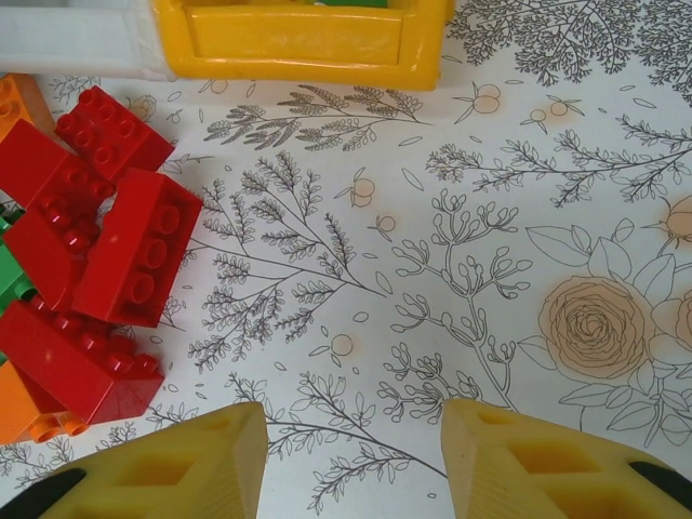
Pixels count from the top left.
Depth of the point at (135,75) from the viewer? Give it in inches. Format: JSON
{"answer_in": 7.7}
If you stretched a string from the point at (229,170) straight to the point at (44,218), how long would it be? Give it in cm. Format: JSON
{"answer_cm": 8.3}
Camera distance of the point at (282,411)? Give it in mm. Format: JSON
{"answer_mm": 173}
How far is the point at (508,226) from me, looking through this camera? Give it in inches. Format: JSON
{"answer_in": 6.8}
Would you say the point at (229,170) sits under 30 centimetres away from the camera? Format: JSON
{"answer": true}
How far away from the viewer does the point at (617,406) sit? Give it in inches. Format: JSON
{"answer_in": 5.9}
